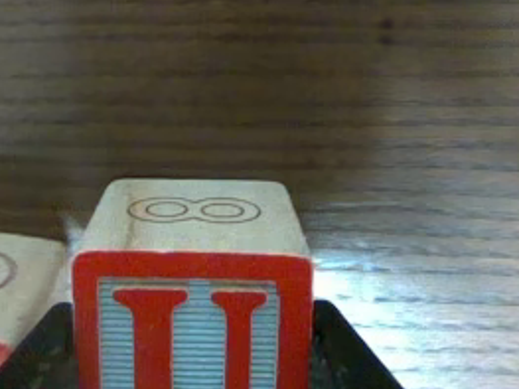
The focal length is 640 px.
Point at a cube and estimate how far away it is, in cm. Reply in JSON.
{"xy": [194, 271], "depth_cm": 7.6}
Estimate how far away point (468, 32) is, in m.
0.10
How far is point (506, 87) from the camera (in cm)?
9.9
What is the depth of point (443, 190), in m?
0.10
